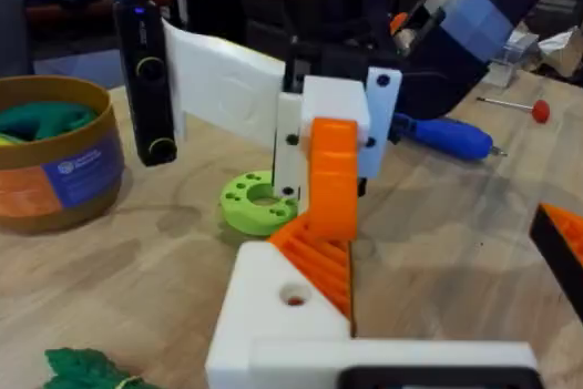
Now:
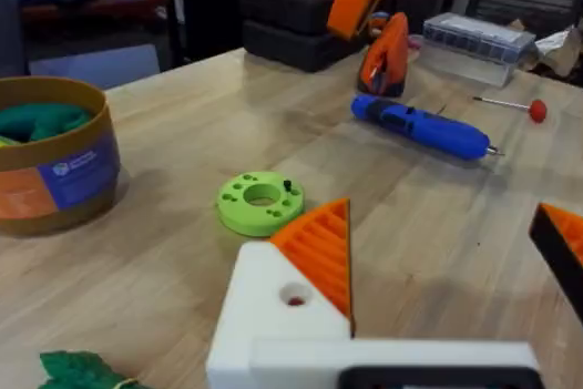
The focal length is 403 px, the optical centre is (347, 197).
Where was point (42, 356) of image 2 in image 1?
[47, 353]
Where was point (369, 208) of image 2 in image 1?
[372, 208]
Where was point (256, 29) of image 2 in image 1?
[259, 29]
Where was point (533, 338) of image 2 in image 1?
[535, 337]
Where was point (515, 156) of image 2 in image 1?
[519, 157]
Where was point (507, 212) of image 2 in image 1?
[509, 212]
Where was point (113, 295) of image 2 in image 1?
[117, 293]
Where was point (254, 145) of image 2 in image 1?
[257, 145]
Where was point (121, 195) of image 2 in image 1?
[125, 194]
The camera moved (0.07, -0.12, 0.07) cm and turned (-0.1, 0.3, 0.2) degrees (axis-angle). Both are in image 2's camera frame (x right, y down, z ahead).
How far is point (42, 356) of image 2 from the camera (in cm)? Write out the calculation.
Same point in image 1: (47, 353)
Lens distortion: small
With the camera's turn undone = (47, 353) rotated by (0.1, -0.3, -0.2) degrees = (44, 354)
Disparity in x = 44 − 42 = 2 px, too small to triangulate
Depth ≈ 25.0 cm
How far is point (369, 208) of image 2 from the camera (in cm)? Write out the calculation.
Same point in image 1: (372, 208)
Lens distortion: small
With the camera's turn undone = (372, 208) rotated by (0.1, -0.3, -0.2) degrees = (370, 207)
Disparity in x = 370 − 369 = 1 px, too small to triangulate
Depth ≈ 45.2 cm
